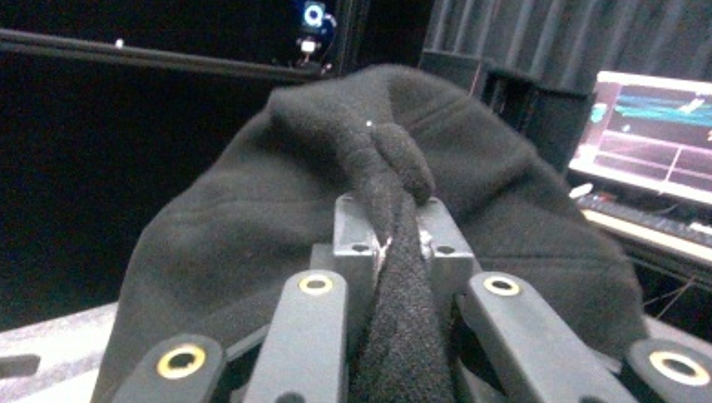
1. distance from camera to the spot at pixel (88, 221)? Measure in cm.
roughly 114.6 cm
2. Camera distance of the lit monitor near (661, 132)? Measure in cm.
roughly 146.6 cm
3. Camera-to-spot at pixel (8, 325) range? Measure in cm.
roughly 112.7 cm
